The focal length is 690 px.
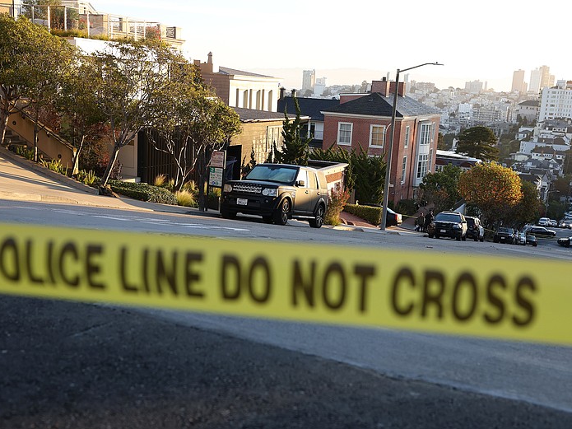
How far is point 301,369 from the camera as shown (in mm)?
5055

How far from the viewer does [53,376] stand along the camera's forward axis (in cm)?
458

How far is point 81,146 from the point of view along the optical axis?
81.3 feet

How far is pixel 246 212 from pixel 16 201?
19.5 ft

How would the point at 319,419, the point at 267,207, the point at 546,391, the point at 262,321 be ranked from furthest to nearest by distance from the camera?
the point at 267,207
the point at 262,321
the point at 546,391
the point at 319,419

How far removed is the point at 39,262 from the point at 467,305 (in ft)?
10.1

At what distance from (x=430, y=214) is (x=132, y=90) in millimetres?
19438

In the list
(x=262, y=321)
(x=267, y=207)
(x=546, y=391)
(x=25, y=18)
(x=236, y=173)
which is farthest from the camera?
(x=236, y=173)

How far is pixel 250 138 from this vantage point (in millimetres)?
38927

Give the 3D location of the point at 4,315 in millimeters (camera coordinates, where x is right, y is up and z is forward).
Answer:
(-2310, -831, 5679)

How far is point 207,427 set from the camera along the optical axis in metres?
4.06

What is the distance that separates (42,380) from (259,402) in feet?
4.67

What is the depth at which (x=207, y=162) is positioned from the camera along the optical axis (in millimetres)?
29233

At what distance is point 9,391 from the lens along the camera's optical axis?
4.32 m

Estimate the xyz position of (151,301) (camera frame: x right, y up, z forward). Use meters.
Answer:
(-0.96, -0.62, 4.93)

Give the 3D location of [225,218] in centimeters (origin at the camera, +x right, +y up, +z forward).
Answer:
(-173, -12, 1999)

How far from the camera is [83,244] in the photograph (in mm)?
5183

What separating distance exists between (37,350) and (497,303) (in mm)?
3239

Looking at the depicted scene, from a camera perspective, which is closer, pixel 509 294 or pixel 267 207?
pixel 509 294

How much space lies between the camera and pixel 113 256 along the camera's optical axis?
508 cm

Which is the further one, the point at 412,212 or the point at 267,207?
the point at 412,212

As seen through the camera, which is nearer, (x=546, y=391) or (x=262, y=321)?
(x=546, y=391)

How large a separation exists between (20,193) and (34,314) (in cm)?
1237
